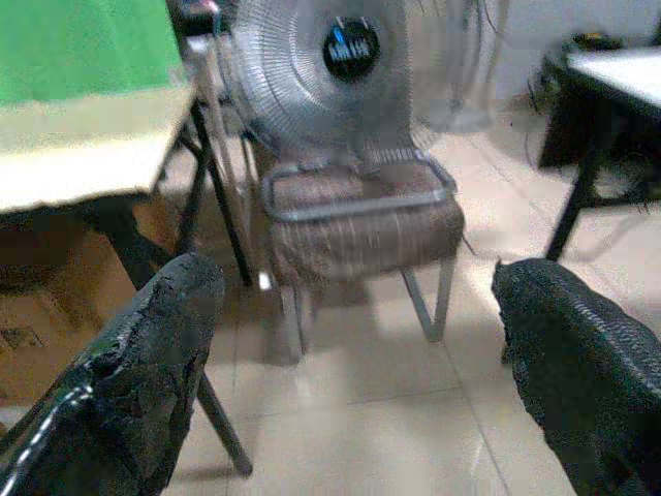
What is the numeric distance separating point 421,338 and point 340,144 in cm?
50.9

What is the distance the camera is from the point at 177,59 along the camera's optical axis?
0.623 metres

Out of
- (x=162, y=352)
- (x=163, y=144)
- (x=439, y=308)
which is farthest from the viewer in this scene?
(x=439, y=308)

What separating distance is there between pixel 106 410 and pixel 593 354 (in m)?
0.074

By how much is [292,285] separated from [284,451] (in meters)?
0.334

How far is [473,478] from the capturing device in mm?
786

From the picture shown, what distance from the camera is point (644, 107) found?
0.504 meters

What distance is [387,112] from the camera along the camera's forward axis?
0.773 metres

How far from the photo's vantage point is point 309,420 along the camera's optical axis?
2.886ft

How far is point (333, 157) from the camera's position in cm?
86.2

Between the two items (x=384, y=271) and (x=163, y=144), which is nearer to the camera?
(x=163, y=144)

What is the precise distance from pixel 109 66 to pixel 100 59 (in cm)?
1.5

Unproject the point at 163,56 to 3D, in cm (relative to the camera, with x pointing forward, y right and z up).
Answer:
(61.4, -24.6, 27.5)

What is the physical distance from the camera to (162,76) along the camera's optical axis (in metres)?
0.633

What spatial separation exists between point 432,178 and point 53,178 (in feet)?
2.123

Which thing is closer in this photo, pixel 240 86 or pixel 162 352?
pixel 162 352

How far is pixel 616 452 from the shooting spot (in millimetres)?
63

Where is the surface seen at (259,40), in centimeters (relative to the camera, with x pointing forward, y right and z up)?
(69.2, -11.7, 33.5)

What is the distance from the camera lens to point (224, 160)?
1101mm

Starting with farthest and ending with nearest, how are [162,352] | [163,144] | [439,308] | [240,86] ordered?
1. [439,308]
2. [240,86]
3. [163,144]
4. [162,352]

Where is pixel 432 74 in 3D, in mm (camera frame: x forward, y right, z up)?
(747, 182, 301)

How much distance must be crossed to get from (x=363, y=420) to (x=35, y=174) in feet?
2.370
